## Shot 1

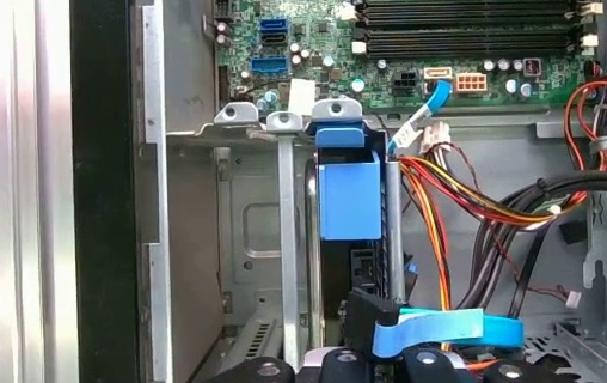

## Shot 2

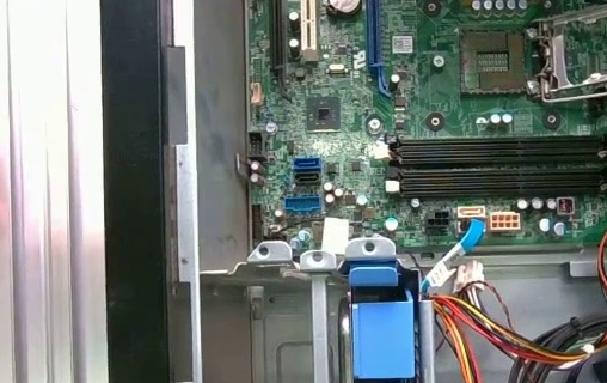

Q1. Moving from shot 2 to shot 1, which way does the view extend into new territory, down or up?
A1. down

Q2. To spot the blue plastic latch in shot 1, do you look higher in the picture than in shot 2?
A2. yes

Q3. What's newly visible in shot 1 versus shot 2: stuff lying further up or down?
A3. down

